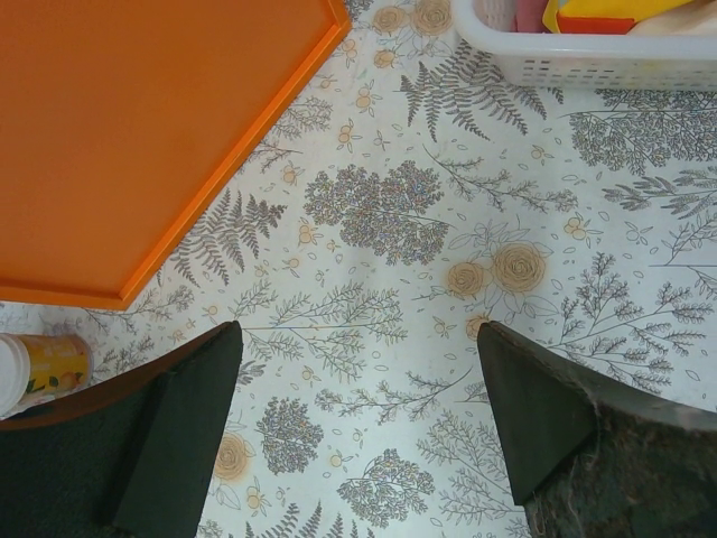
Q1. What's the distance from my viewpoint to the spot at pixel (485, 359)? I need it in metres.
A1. approximately 0.143 metres

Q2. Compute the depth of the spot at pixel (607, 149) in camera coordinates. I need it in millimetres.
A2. approximately 335 millimetres

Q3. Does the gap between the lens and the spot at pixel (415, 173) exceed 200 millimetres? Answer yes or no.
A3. yes

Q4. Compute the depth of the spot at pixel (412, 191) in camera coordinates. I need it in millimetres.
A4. approximately 368 millimetres

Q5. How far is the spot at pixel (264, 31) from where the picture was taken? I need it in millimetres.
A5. approximately 341 millimetres

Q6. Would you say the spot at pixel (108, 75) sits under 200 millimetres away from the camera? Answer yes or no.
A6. no

